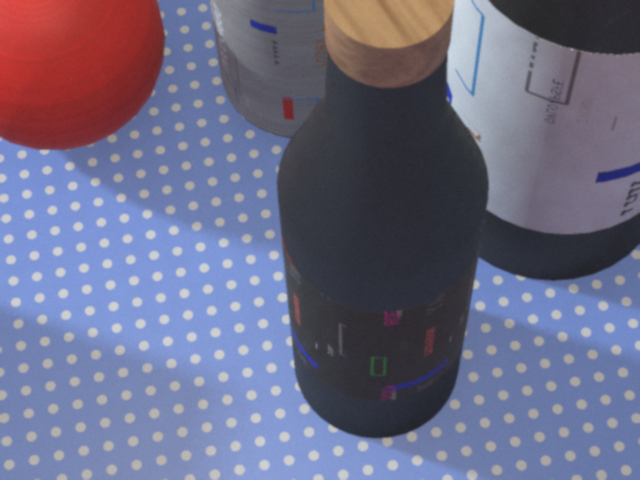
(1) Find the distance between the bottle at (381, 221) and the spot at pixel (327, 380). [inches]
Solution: Approximately 5 inches.
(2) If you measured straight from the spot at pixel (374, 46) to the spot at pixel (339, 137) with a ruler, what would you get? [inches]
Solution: Approximately 2 inches.
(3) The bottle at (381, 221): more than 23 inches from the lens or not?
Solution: No.
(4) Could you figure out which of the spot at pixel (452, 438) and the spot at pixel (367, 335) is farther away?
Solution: The spot at pixel (452, 438).
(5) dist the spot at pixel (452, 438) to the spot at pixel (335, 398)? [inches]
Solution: Approximately 2 inches.
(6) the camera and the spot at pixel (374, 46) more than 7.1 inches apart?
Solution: Yes.
